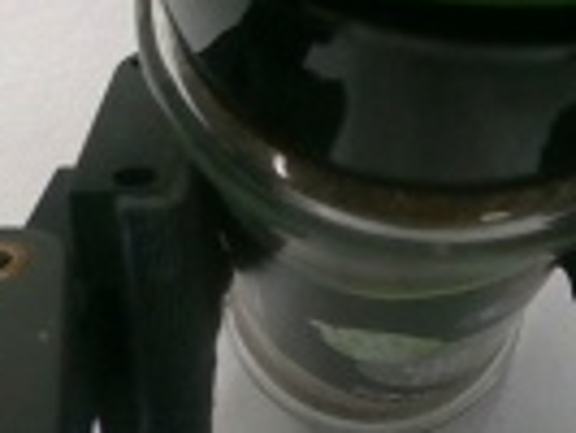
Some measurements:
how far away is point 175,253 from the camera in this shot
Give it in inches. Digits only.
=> 2.6
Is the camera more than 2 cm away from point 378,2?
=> yep
